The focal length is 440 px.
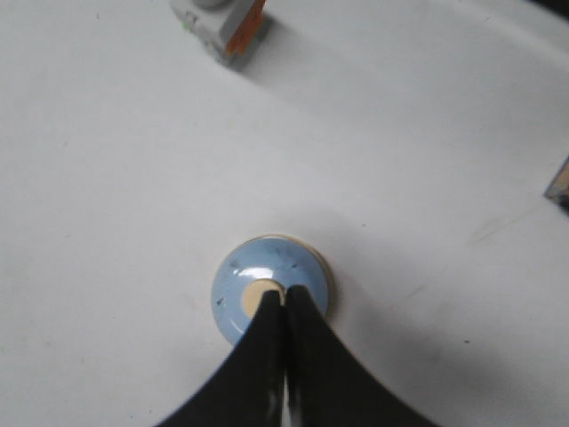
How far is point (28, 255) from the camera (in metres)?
0.246

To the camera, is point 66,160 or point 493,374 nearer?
point 493,374

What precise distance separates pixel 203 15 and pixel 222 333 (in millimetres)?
151

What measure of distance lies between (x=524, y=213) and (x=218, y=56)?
7.32 inches

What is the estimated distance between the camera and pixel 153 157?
9.79 inches

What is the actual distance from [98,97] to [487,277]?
0.237 metres

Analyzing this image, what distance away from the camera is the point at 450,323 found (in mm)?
230

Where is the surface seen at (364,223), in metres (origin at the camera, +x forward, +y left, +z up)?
(0.238, -0.045, -0.011)

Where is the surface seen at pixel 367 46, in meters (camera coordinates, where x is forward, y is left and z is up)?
(0.248, -0.048, 0.088)

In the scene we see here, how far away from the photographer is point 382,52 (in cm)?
24.7

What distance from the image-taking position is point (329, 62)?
24.8 cm

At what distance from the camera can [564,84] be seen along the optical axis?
23.9 centimetres

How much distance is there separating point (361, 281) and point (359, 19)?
0.482 feet

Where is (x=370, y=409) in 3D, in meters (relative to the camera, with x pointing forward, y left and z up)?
(0.064, -0.013, -0.030)

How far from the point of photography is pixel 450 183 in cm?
23.8

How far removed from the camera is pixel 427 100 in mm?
243

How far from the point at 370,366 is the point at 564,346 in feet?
0.327

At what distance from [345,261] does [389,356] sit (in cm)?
5.4

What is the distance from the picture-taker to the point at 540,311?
0.229 m

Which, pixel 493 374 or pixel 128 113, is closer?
pixel 493 374
